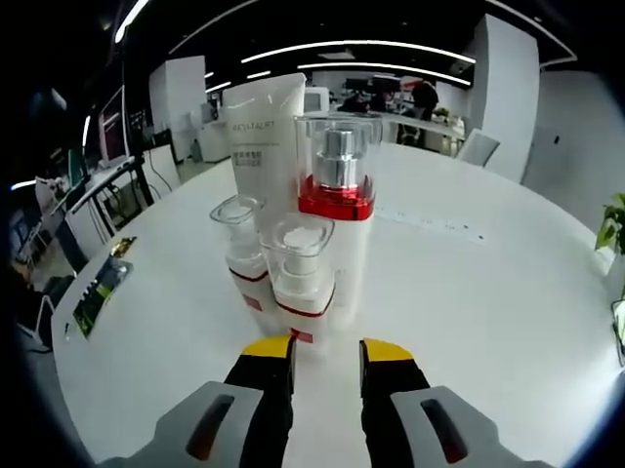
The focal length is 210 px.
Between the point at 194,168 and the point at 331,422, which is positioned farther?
the point at 194,168

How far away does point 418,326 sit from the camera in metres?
0.172

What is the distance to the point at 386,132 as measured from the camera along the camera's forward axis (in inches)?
74.74

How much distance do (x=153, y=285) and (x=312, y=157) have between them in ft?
0.865

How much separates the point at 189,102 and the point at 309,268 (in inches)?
183.58

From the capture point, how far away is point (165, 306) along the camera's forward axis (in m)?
0.178

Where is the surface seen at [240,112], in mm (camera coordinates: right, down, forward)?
(-47, -74, 91)

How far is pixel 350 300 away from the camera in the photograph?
13.8cm

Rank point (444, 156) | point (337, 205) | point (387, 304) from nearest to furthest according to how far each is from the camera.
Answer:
point (337, 205) → point (387, 304) → point (444, 156)

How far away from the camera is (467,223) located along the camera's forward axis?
0.999 ft

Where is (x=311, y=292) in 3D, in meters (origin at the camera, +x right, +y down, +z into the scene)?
(-0.007, 0.023, 0.095)

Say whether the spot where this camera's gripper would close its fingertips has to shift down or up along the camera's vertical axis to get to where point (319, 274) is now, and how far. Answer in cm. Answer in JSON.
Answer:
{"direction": "up", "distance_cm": 4.2}

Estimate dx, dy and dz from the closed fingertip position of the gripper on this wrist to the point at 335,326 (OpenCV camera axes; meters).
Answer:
(-0.003, 0.012, 0.033)

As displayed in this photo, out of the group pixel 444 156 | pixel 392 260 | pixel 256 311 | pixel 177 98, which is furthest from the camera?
pixel 177 98

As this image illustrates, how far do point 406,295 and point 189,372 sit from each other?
0.226 meters

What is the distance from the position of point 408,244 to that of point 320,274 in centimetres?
20.2

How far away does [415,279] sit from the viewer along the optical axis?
8.50 inches

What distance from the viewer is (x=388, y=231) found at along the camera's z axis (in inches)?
11.16

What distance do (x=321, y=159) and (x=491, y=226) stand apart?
0.383 metres

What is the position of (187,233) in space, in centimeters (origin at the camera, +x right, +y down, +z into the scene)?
(-22.6, -1.9, 28.5)

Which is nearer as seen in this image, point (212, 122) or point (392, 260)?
point (392, 260)

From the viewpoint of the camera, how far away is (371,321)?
17.9 centimetres

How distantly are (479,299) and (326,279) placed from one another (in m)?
0.203

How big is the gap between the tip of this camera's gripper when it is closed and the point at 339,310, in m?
0.018

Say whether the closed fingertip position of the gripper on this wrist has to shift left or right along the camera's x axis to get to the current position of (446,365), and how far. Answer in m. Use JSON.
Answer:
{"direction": "right", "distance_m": 0.096}

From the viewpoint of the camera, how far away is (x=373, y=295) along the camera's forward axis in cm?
20.1

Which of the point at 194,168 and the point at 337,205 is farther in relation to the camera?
the point at 194,168
